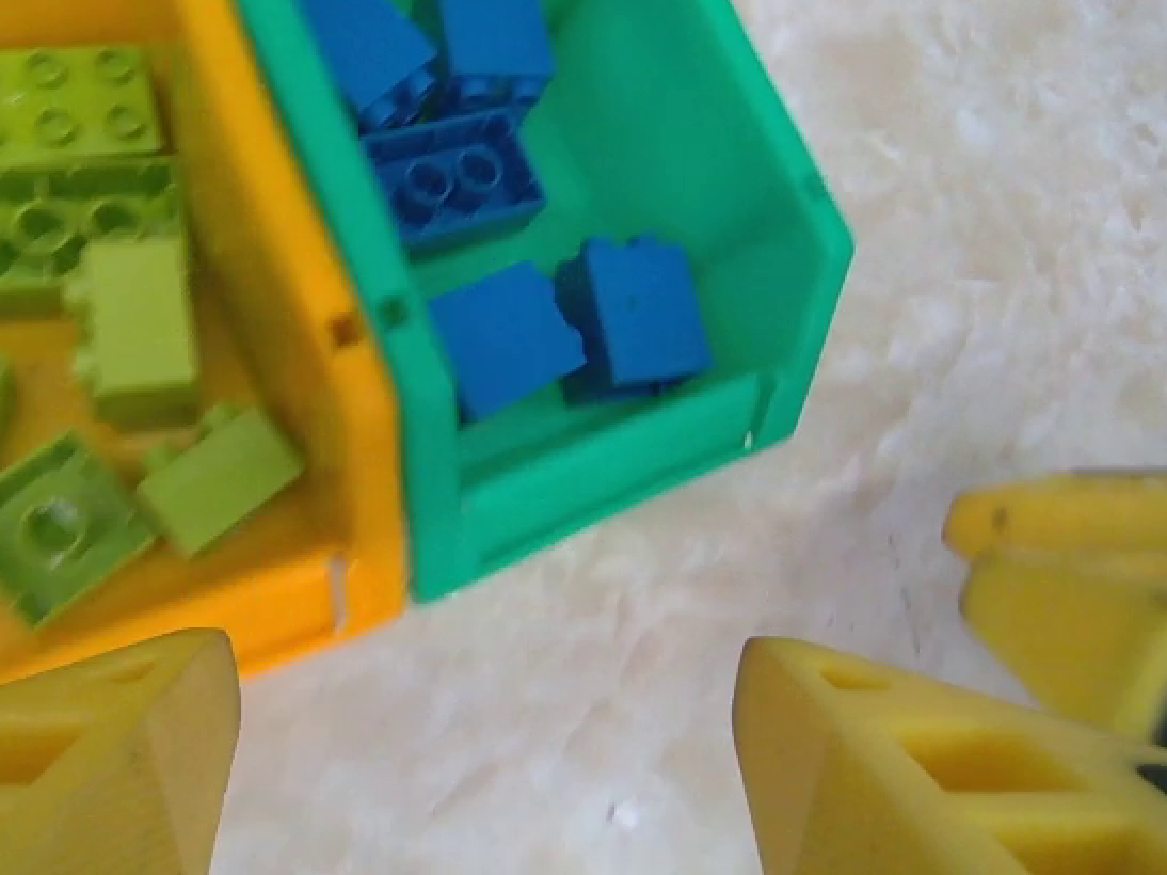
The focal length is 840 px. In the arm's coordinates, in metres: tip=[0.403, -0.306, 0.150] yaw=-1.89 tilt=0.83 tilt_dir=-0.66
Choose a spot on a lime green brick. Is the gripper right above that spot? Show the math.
Lime green brick: at (199, 491)
Going straight down, the gripper lands at: (307, 658)
Offset right in the picture ≈ -0.031 m
Offset up in the picture ≈ 0.034 m
Picture right, in the arm's axes = (cos(yaw), sin(yaw)) = (cos(-1.89), sin(-1.89)) = (-0.314, -0.949)
Picture up, in the arm's axes = (-sin(yaw), cos(yaw)) = (0.949, -0.314)
Move = offset right × picture right + offset up × picture up = -0.031 × (-0.314, -0.949) + 0.034 × (0.949, -0.314) = (0.042, 0.019) m
Target = tip + move = (0.403, -0.306) + (0.042, 0.019) = (0.445, -0.287) m
Distance to move = √(0.042² + 0.019²) = 0.046 m
Lined up (within 0.02 m)? 0.046 ≥ 0.02, so no
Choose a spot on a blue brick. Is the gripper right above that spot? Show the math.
Blue brick: at (459, 182)
Going straight down, the gripper lands at: (307, 658)
Offset right in the picture ≈ 0.028 m
Offset up in the picture ≈ 0.124 m
Picture right, in the arm's axes = (cos(yaw), sin(yaw)) = (cos(-1.89), sin(-1.89)) = (-0.314, -0.949)
Picture up, in the arm's axes = (-sin(yaw), cos(yaw)) = (0.949, -0.314)
Move = offset right × picture right + offset up × picture up = 0.028 × (-0.314, -0.949) + 0.124 × (0.949, -0.314) = (0.109, -0.066) m
Target = tip + move = (0.403, -0.306) + (0.109, -0.066) = (0.512, -0.372) m
Distance to move = √(0.109² + (-0.066)²) = 0.127 m
Lined up (within 0.02 m)? 0.127 ≥ 0.02, so no
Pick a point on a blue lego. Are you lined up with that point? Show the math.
Blue lego: at (506, 336)
Going straight down, the gripper lands at: (307, 658)
Offset right in the picture ≈ 0.038 m
Offset up in the picture ≈ 0.078 m
Picture right, in the arm's axes = (cos(yaw), sin(yaw)) = (cos(-1.89), sin(-1.89)) = (-0.314, -0.949)
Picture up, in the arm's axes = (-sin(yaw), cos(yaw)) = (0.949, -0.314)
Move = offset right × picture right + offset up × picture up = 0.038 × (-0.314, -0.949) + 0.078 × (0.949, -0.314) = (0.062, -0.061) m
Target = tip + move = (0.403, -0.306) + (0.062, -0.061) = (0.465, -0.367) m
Distance to move = √(0.062² + (-0.061)²) = 0.087 m
Lined up (within 0.02 m)? 0.087 ≥ 0.02, so no
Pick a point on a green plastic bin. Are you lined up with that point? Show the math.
Green plastic bin: at (658, 133)
Going straight down, the gripper lands at: (307, 658)
Offset right in the picture ≈ 0.079 m
Offset up in the picture ≈ 0.139 m
Picture right, in the arm's axes = (cos(yaw), sin(yaw)) = (cos(-1.89), sin(-1.89)) = (-0.314, -0.949)
Picture up, in the arm's axes = (-sin(yaw), cos(yaw)) = (0.949, -0.314)
Move = offset right × picture right + offset up × picture up = 0.079 × (-0.314, -0.949) + 0.139 × (0.949, -0.314) = (0.107, -0.119) m
Target = tip + move = (0.403, -0.306) + (0.107, -0.119) = (0.510, -0.425) m
Distance to move = √(0.107² + (-0.119)²) = 0.160 m
Lined up (within 0.02 m)? 0.160 ≥ 0.02, so no
